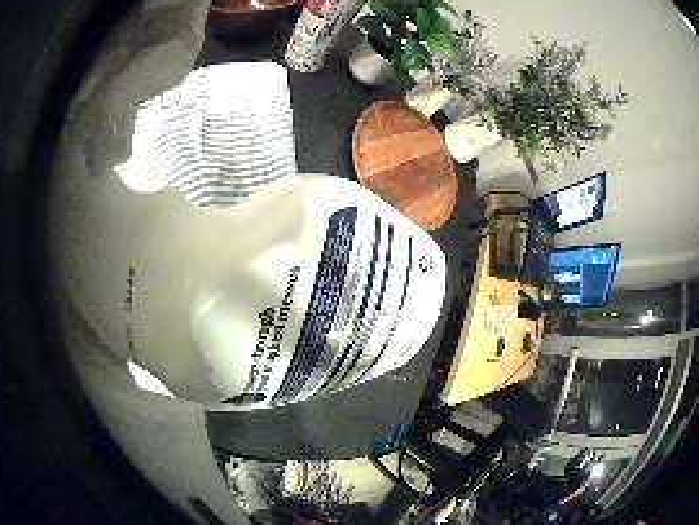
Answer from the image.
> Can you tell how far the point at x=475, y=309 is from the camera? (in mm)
488
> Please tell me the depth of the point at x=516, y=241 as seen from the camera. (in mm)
611
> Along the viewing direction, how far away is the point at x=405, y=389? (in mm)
354
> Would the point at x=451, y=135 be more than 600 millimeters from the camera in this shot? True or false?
false
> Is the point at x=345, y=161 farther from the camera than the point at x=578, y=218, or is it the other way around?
point at x=578, y=218
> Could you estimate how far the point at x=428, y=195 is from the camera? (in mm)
333
